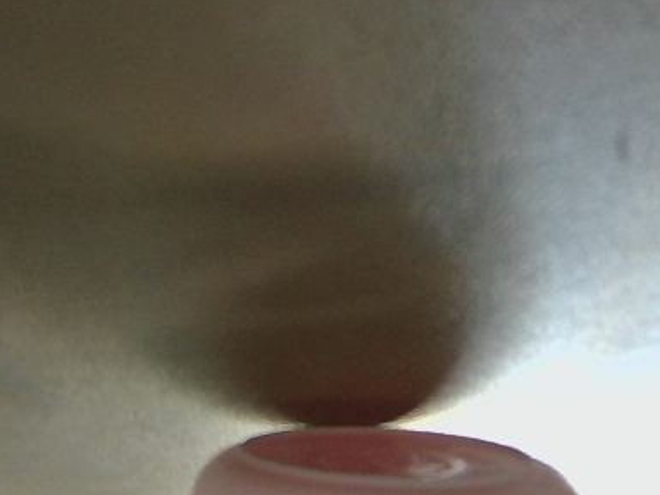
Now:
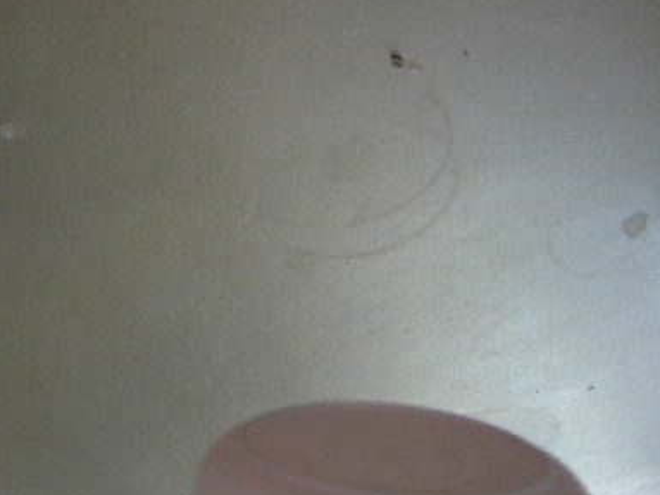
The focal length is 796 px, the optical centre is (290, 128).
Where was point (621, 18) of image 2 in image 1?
out of view
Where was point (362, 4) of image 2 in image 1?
out of view
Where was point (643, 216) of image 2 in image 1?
out of view
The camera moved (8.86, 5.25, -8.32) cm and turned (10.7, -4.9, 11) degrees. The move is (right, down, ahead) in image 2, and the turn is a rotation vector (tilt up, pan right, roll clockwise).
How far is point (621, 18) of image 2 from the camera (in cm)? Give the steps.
In image 1: out of view, so can't triangulate
Depth by eye ≈ 18.9 cm
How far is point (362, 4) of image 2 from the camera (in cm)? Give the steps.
In image 1: out of view, so can't triangulate
Depth by eye ≈ 17.6 cm
